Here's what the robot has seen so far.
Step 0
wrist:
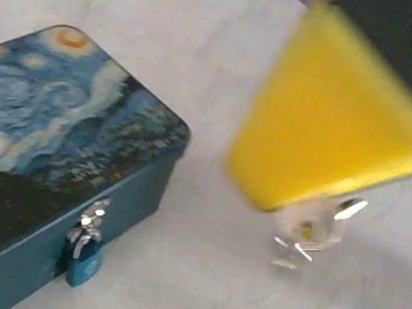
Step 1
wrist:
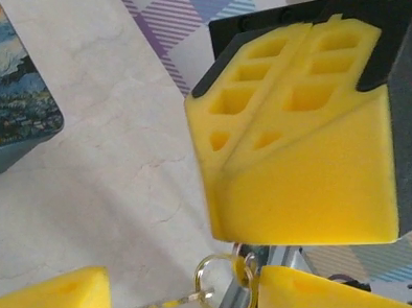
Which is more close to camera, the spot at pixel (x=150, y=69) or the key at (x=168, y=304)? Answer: the key at (x=168, y=304)
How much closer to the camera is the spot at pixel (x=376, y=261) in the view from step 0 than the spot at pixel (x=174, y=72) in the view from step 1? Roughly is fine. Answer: 13 inches
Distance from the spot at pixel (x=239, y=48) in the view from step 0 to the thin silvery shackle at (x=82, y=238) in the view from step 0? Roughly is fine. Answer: ~13 inches
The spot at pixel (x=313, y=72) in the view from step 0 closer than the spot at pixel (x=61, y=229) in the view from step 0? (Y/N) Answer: Y
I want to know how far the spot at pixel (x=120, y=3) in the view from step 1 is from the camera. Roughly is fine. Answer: ~25 inches
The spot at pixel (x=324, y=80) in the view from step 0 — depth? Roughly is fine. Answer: ~4 inches
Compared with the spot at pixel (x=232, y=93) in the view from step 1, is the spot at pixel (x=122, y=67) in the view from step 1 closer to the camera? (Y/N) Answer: N
